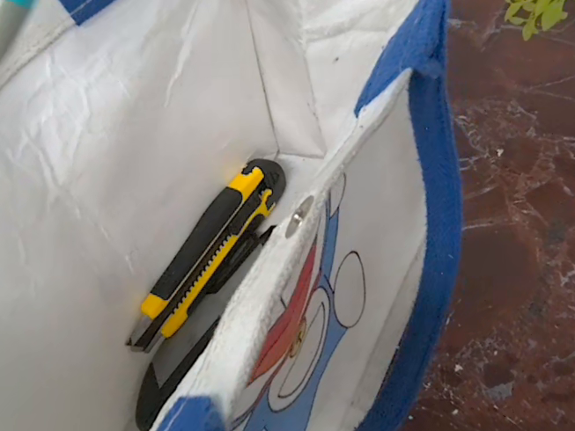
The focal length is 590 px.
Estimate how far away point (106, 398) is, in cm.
34.5
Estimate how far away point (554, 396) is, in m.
0.342
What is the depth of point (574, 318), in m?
0.364
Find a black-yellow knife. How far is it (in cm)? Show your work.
Location: (246, 200)
Edge pixels: (139, 348), (274, 161)
Size in the image = √((274 − 139)² + (348 − 161)²) = 231 px
Physical size ≈ 15.2 cm
Distance from the camera = focal length × physical size / size in the image = 590 × 15.2 / 231 = 38.8 cm
